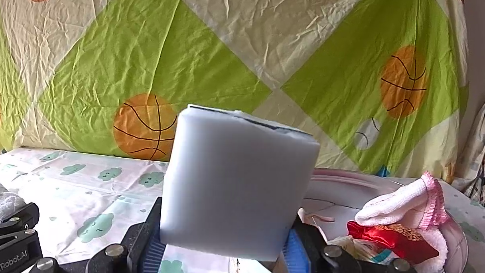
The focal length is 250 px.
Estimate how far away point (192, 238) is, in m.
0.09
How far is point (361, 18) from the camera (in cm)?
38.4
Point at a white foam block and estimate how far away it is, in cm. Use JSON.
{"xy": [237, 175], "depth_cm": 8.7}
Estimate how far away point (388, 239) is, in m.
0.17
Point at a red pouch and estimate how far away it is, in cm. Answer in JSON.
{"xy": [399, 238], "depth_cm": 16.3}
